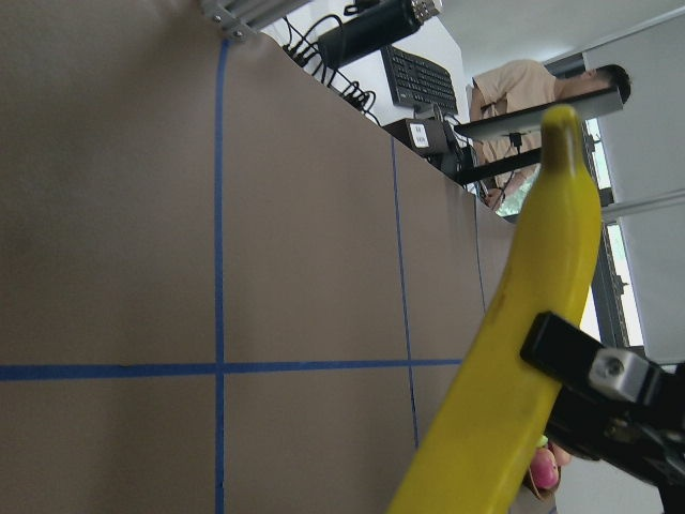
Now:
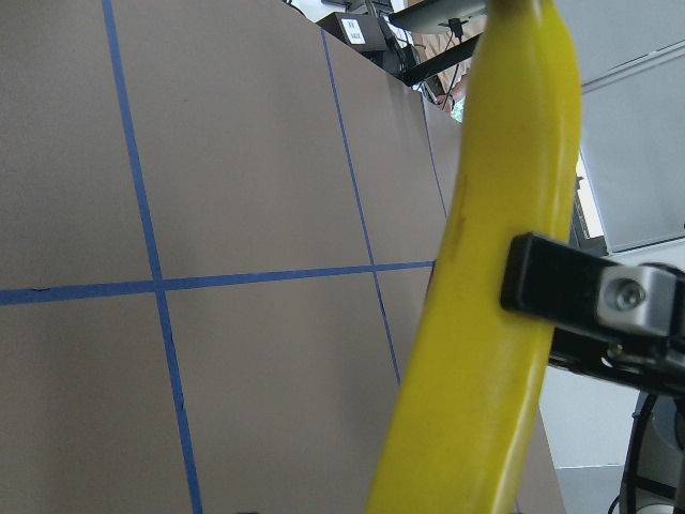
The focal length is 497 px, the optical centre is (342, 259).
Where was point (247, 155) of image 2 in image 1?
[311, 251]
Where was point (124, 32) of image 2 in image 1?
[228, 142]
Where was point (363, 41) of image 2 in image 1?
[427, 144]
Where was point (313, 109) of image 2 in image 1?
[373, 210]
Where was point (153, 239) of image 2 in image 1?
[222, 325]
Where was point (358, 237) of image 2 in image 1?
[398, 332]
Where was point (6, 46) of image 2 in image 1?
[137, 155]
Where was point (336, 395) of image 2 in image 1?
[358, 488]
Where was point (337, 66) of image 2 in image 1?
[401, 170]
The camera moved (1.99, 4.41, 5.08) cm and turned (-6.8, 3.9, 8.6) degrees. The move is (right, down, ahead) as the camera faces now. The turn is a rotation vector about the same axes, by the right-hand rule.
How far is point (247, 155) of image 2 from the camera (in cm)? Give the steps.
In image 1: (311, 251)
Lens distortion: small
With the camera's turn undone = (311, 251) rotated by (6.8, -3.9, -8.6) degrees = (271, 199)
Parallax in y = 199 - 155 = 44 px
Pixels from centre = 199 - 259 = -60 px
Depth = (focal length * move down - pixels from centre * move ahead) / parallax = (497 * 4.41 - (-60) * 5.08) / 44 = (2191.77 - (-304.8)) / 44 = 2496.57 / 44 = 56.7 cm
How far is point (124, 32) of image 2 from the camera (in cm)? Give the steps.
In image 1: (228, 142)
Lens distortion: small
With the camera's turn undone = (228, 142) rotated by (6.8, -3.9, -8.6) degrees = (165, 97)
Parallax in y = 97 - 32 = 65 px
Pixels from centre = 97 - 259 = -162 px
Depth = (focal length * move down - pixels from centre * move ahead) / parallax = (497 * 4.41 - (-162) * 5.08) / 65 = (2191.77 - (-822.96)) / 65 = 3014.73 / 65 = 46.4 cm
